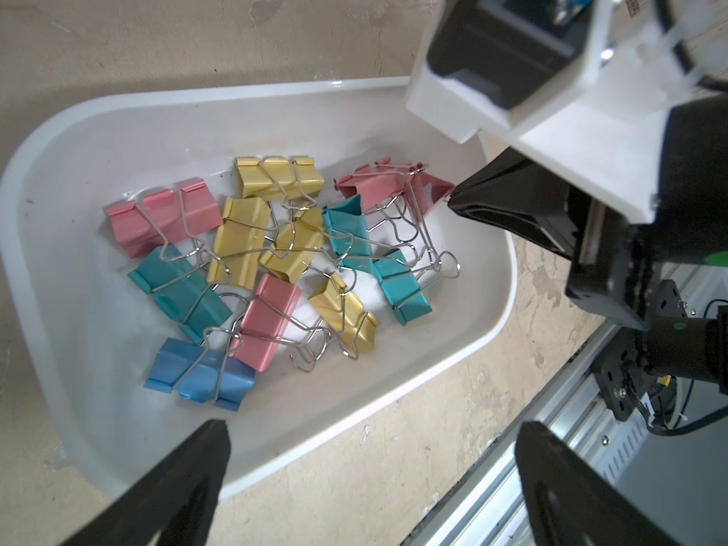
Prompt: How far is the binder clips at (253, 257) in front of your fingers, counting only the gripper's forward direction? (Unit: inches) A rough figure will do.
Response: 4

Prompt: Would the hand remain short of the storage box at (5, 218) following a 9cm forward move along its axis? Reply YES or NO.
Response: NO

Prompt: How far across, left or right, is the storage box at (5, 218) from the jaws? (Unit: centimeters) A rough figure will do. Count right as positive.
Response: -13

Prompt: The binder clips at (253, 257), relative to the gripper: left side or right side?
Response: left

